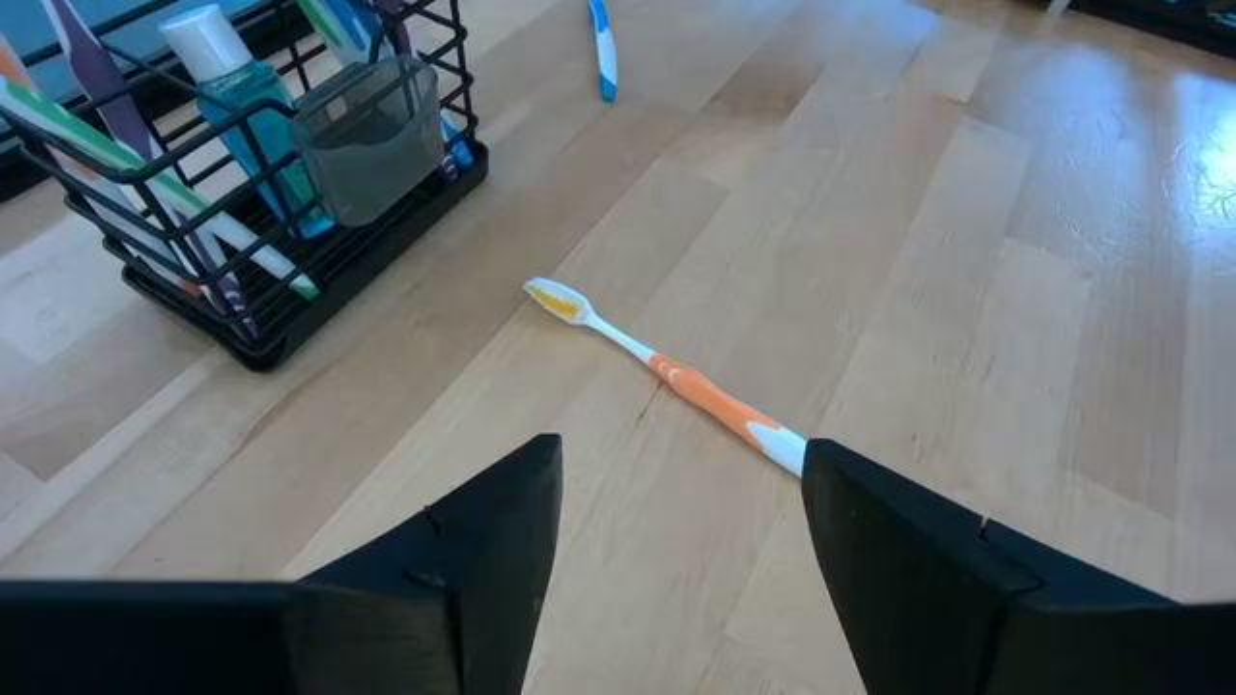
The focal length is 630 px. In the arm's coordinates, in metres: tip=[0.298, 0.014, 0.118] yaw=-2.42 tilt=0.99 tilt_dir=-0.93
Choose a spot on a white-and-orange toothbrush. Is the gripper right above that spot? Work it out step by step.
White-and-orange toothbrush: at (754, 425)
Spot straight below the gripper: (609, 635)
Error right in the picture ≈ 0.058 m
Error up in the picture ≈ 0.080 m
Picture right, in the arm's axes = (cos(yaw), sin(yaw)) = (cos(-2.42), sin(-2.42)) = (-0.751, -0.661)
Picture up, in the arm's axes = (-sin(yaw), cos(yaw)) = (0.661, -0.751)
Move = error right · picture right + error up · picture up = 0.058 · (-0.751, -0.661) + 0.080 · (0.661, -0.751) = (0.009, -0.098) m
New position = tip + move = (0.298, 0.014) + (0.009, -0.098) = (0.307, -0.084) m
Distance to move = √(0.009² + (-0.098)²) = 0.098 m
Lined up (within 0.02 m)? 0.098 ≥ 0.02, so no
